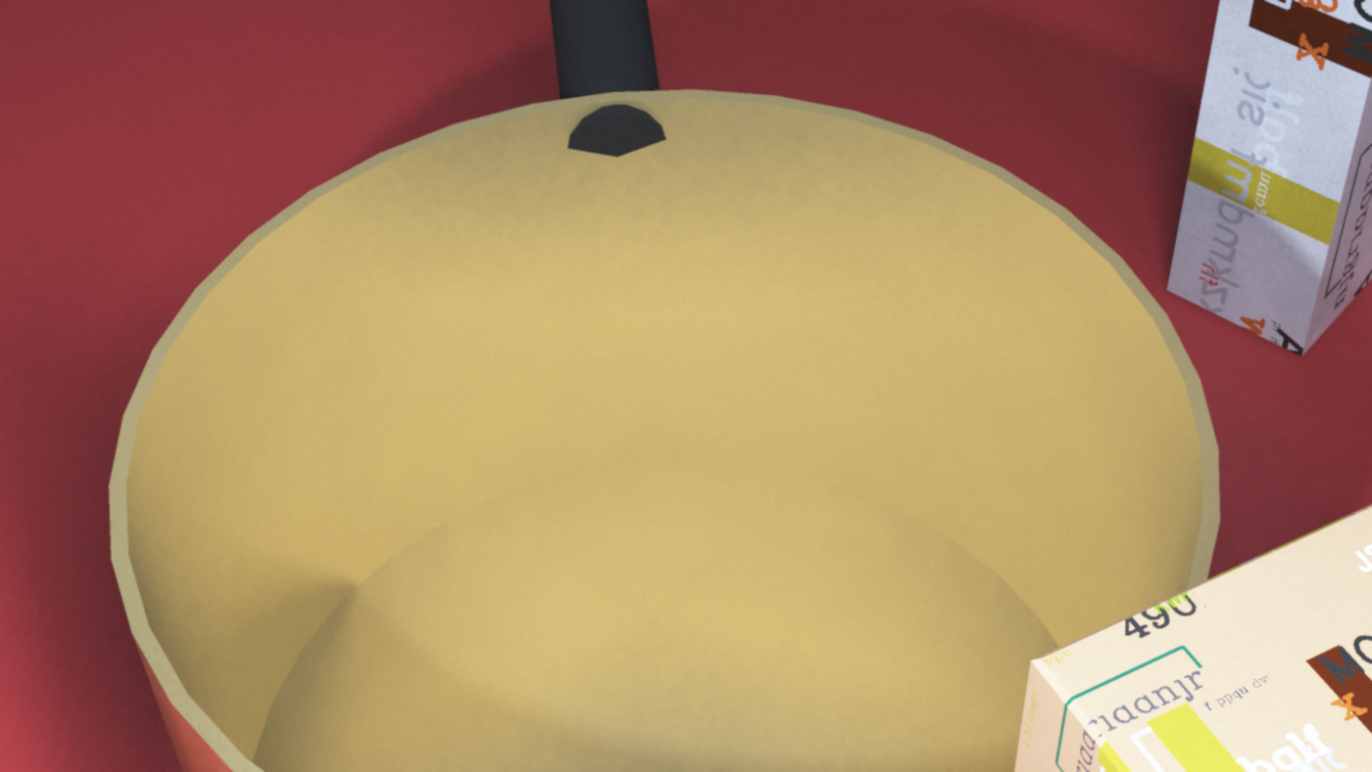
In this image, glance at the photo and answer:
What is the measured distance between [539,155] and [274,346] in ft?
0.230

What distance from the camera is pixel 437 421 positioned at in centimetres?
51.8

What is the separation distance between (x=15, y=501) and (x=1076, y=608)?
0.260m

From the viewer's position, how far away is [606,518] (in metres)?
0.540

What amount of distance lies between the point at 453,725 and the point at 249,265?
118 mm

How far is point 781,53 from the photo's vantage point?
2.208ft

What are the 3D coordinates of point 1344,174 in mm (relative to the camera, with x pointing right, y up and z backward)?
(157, 50, -534)

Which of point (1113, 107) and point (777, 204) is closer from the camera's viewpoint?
point (777, 204)

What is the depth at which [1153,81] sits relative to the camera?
0.660 m

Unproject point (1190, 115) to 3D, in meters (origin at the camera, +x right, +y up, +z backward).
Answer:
(0.146, 0.079, -0.648)

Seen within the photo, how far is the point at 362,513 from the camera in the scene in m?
0.516

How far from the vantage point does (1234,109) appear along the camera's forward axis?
0.545 meters

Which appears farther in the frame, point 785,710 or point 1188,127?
point 1188,127

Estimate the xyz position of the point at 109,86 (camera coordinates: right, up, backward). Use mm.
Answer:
(-172, 89, -668)

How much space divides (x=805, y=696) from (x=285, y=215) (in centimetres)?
15.8

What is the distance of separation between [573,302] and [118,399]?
139mm

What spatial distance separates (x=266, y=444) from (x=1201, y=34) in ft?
1.112

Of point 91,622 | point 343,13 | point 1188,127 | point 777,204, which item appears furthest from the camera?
point 343,13

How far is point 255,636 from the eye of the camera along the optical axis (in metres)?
0.488

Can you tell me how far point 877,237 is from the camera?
487mm

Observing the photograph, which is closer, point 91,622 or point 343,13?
point 91,622

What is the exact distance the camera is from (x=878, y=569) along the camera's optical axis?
1.729 ft

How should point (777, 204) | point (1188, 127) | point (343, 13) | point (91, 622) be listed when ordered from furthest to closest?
point (343, 13), point (1188, 127), point (91, 622), point (777, 204)
